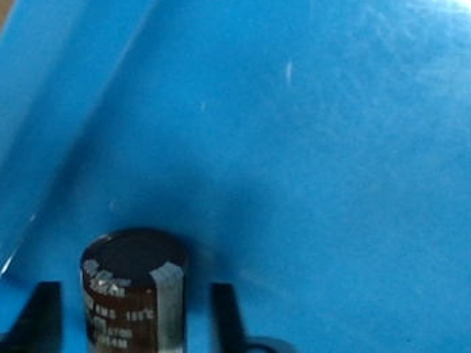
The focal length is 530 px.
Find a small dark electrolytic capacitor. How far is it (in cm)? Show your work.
Pixel: (133, 268)
Edges: (87, 323), (184, 323)
Size in the image = 184 − 87 = 97 px
Physical size ≈ 2.6 cm
Distance = focal length × physical size / size in the image = 530 × 2.6 / 97 = 14.2 cm
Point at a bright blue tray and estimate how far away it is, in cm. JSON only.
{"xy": [295, 45], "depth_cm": 13.3}
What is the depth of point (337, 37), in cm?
13.1
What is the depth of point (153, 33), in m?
0.136
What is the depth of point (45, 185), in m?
0.152
